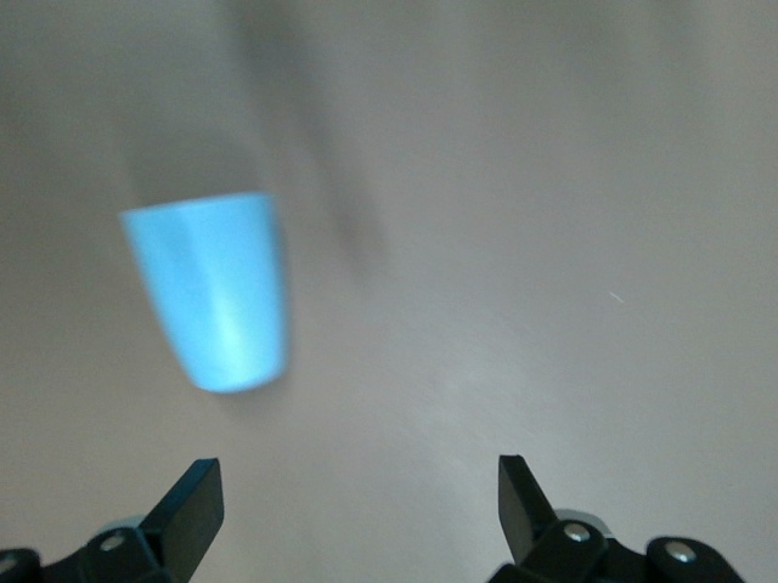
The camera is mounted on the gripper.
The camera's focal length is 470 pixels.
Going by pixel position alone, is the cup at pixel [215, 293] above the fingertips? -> Yes.
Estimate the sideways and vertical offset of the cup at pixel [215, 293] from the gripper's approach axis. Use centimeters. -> It's 8.7 centimeters to the left and 4.8 centimeters up.
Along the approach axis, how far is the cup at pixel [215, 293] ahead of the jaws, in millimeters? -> Looks like 107 millimeters.
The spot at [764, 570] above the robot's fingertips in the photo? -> No.
